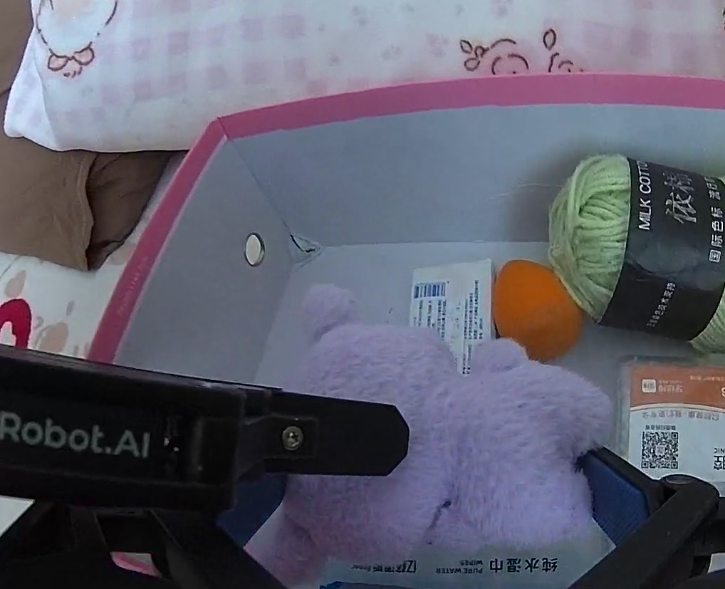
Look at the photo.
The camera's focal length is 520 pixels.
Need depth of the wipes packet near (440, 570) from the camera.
Around 18.4 centimeters.
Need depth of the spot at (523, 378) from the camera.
Around 12.8 centimeters.
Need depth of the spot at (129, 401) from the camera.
Around 6.6 centimeters.
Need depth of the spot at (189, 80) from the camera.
Around 31.5 centimeters.
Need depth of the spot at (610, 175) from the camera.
Around 18.4 centimeters.
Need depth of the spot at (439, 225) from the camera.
Around 28.4 centimeters.
